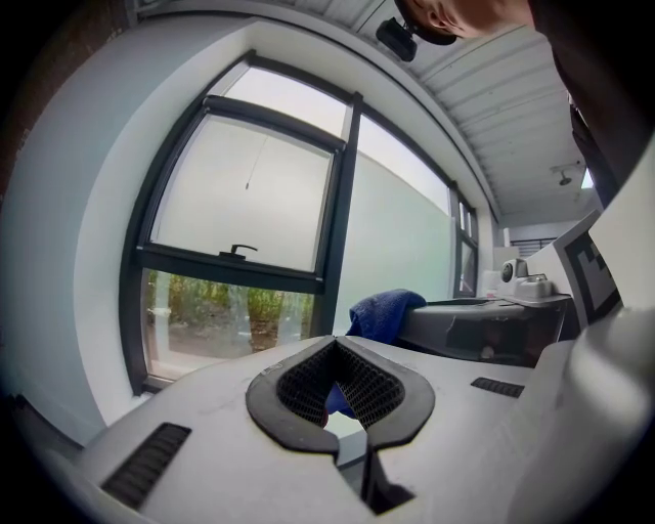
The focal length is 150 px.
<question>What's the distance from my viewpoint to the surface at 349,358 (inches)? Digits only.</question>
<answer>3</answer>
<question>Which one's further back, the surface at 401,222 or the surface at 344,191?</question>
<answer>surface at 401,222</answer>
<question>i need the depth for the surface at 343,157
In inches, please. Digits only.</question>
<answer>33</answer>
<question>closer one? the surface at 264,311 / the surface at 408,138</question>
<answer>surface at 264,311</answer>
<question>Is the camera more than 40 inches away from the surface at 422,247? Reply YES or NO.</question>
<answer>YES</answer>
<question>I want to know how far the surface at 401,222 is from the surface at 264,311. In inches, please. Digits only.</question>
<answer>45</answer>
